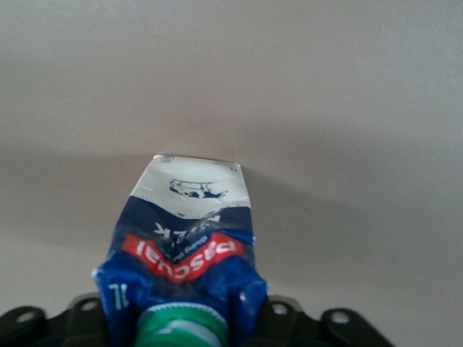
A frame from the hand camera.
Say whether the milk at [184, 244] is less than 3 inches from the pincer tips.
yes
